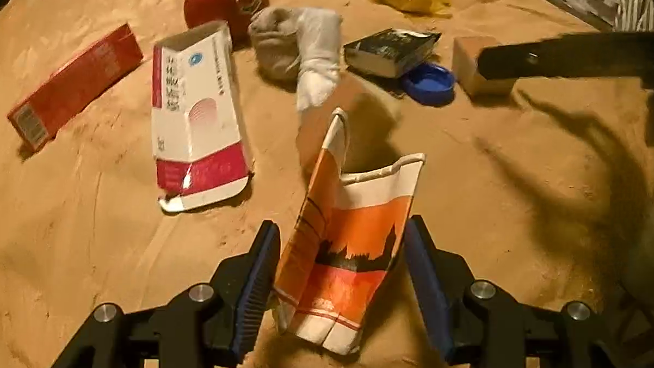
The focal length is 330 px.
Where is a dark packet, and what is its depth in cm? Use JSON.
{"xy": [388, 49], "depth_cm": 22.9}
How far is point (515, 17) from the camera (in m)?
0.353
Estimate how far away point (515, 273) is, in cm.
13.9
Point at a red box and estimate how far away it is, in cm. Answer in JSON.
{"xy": [73, 88], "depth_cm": 19.5}
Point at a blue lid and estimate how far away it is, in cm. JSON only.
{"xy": [430, 82], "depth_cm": 23.6}
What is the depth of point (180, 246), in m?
0.144
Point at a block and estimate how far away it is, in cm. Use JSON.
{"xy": [470, 66], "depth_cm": 22.2}
